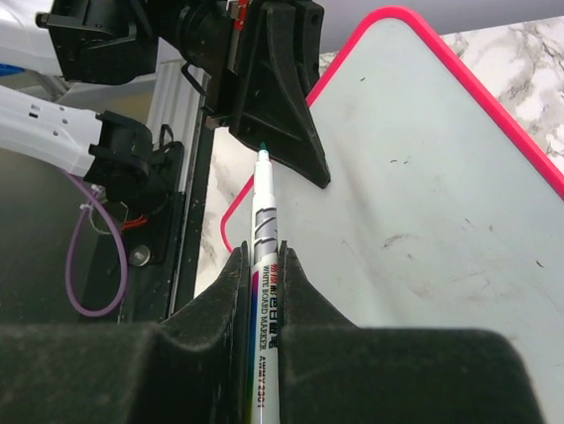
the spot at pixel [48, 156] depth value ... 17 in.
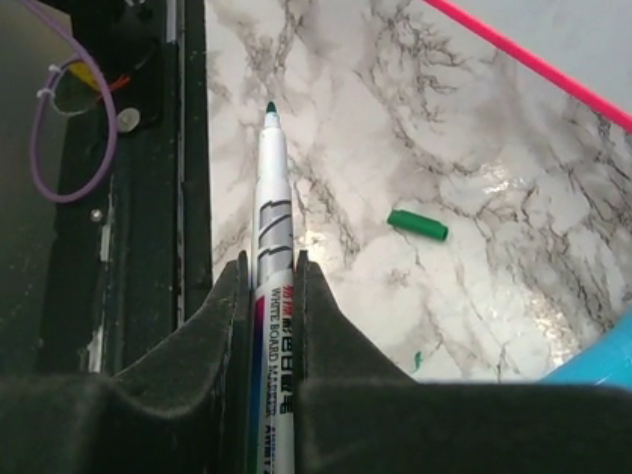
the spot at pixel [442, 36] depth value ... 19 in.
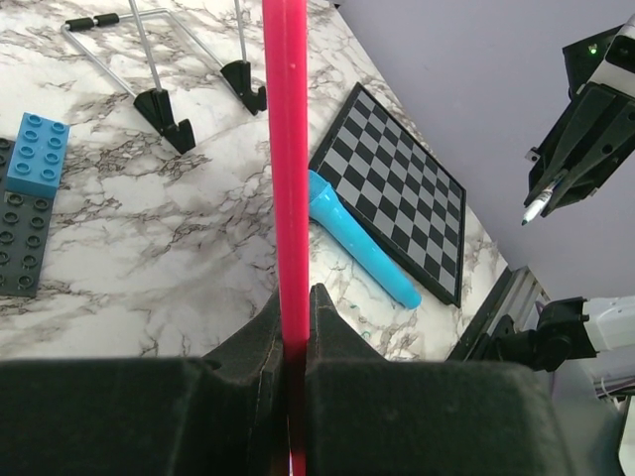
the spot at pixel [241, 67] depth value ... 19 in.
